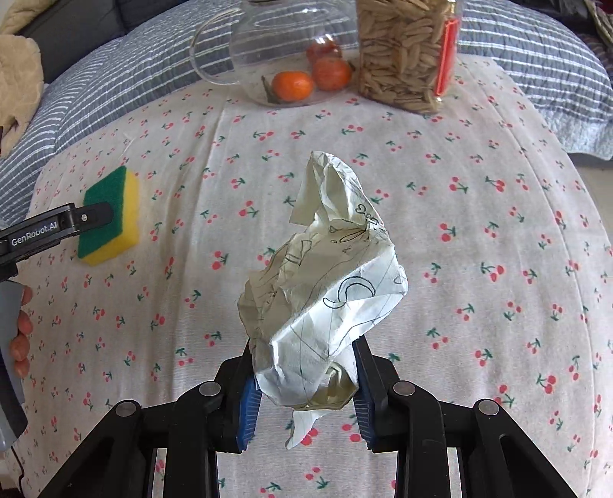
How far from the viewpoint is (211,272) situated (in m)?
0.173

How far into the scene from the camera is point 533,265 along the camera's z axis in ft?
0.451

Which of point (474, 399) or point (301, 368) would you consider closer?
point (301, 368)

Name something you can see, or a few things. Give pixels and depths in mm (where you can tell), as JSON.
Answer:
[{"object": "clear glass jar", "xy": [276, 58]}, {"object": "cherry-print tablecloth", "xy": [479, 230], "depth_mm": 154}]

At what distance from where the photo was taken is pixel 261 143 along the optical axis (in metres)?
0.213

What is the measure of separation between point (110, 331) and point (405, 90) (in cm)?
32.6

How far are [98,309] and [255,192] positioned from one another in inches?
6.82

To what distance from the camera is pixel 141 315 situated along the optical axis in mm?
171

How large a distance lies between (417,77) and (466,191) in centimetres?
10.9

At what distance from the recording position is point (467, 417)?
0.203 feet

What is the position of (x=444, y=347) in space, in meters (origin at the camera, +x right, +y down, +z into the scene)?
(0.077, 0.051, 0.132)

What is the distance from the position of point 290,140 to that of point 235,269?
0.116 metres

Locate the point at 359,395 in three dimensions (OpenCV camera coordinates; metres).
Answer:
(0.017, 0.048, 0.082)

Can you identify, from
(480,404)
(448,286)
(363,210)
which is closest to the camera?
(480,404)

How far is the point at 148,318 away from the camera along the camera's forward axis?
0.554 feet

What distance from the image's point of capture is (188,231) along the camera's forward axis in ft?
0.617

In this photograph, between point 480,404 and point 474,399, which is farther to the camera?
point 474,399

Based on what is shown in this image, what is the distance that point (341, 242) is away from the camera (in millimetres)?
89
